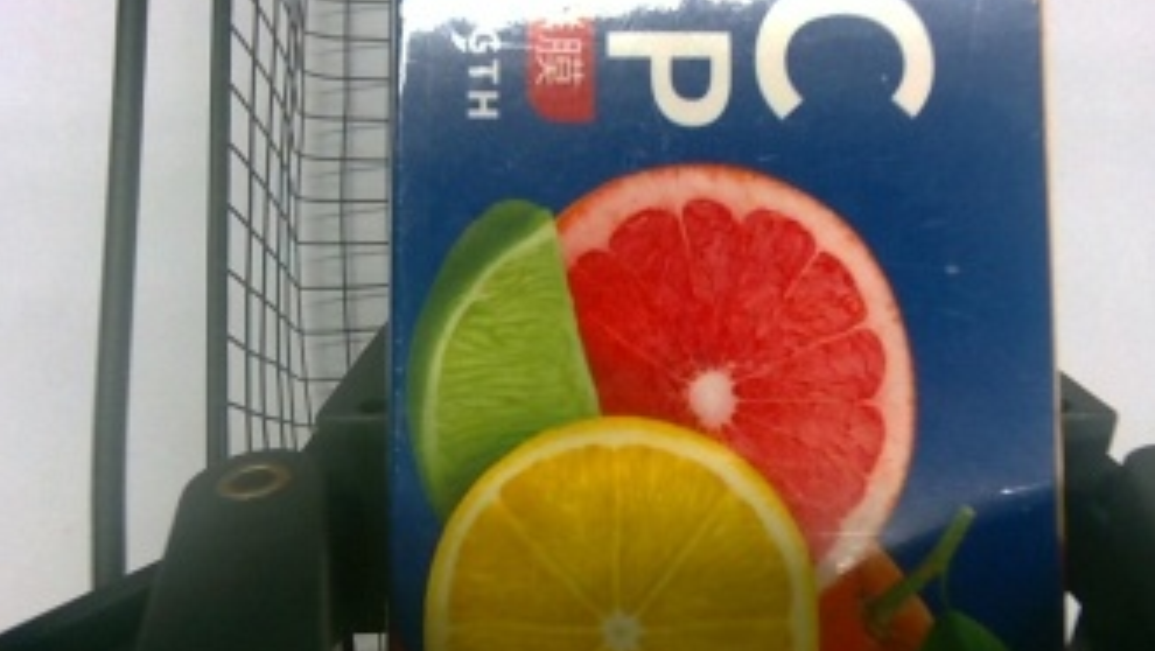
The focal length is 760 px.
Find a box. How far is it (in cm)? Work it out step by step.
Location: (726, 586)
Endpoints: (397, 365), (1051, 365)
Span in pixels = 1051 − 397 = 654 px
Actual span ≈ 6.0 cm
Distance = focal length × actual span / span in pixels = 760 × 6.0 / 654 = 7.0 cm
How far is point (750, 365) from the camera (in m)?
0.069
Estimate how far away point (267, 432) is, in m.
0.214
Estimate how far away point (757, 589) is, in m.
0.066
